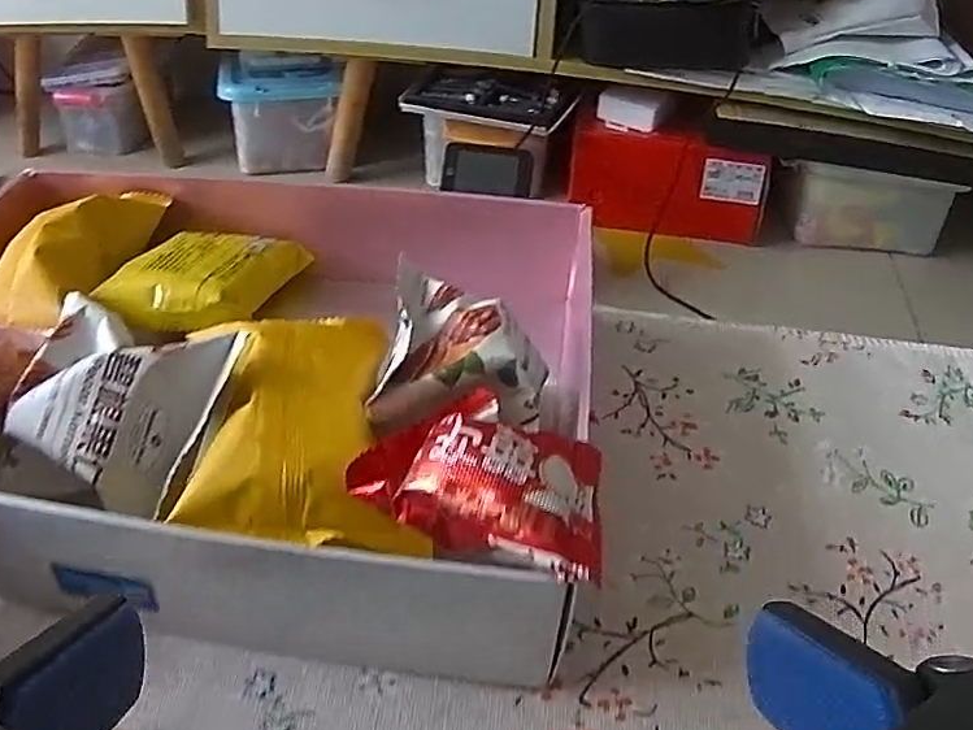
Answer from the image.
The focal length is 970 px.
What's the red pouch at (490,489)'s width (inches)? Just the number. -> 1.4
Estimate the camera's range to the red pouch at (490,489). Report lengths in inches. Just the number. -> 9.2
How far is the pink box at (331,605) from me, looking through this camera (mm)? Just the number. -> 240
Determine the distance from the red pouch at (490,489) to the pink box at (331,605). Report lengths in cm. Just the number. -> 5.1
